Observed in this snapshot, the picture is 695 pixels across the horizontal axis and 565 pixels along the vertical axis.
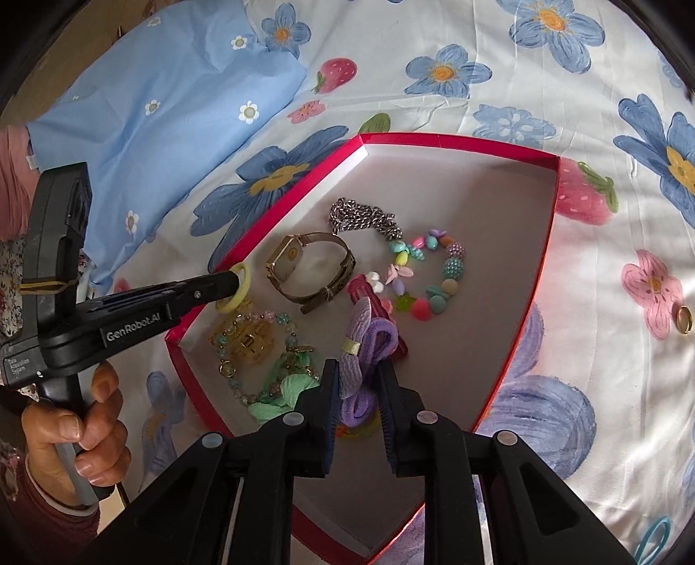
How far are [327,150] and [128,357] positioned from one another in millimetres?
373

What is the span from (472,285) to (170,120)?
0.635 metres

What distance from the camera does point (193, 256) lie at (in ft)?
0.937

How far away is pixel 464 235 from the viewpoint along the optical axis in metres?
0.169

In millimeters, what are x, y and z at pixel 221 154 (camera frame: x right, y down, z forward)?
(-261, -286, 430)

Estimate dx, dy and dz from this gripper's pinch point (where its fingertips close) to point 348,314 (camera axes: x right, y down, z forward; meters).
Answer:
(-0.004, -0.026, 0.036)

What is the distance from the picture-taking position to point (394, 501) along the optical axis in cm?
9.7

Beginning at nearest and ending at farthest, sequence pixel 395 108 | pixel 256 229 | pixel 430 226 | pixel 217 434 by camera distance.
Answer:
pixel 217 434
pixel 430 226
pixel 256 229
pixel 395 108

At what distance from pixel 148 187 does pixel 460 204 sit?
52.6 cm

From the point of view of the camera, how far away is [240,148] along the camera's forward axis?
1.447ft

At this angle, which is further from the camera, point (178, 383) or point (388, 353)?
point (178, 383)

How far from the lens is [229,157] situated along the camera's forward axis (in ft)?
1.434

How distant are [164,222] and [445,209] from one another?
1.450ft

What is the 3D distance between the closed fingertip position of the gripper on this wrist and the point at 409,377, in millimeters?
29

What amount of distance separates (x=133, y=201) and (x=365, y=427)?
0.549 m

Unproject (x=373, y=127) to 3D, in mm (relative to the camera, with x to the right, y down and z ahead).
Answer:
(30, -245, 329)

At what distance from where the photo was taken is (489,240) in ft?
0.520

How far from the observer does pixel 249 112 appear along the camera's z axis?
42.2 cm

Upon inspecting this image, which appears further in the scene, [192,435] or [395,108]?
[395,108]

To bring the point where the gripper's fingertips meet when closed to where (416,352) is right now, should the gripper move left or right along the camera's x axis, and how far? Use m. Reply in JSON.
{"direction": "right", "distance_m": 0.033}

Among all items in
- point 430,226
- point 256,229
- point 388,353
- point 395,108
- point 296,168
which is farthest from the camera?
point 395,108

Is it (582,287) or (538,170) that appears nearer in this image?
(582,287)

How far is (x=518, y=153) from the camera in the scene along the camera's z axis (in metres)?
0.169

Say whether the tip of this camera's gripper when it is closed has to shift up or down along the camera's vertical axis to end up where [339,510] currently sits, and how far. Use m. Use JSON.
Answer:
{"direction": "down", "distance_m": 0.069}

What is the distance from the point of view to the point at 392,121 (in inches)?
12.58

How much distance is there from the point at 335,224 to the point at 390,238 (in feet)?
0.175

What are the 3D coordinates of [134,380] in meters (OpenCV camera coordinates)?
(-0.261, 0.099, 0.228)
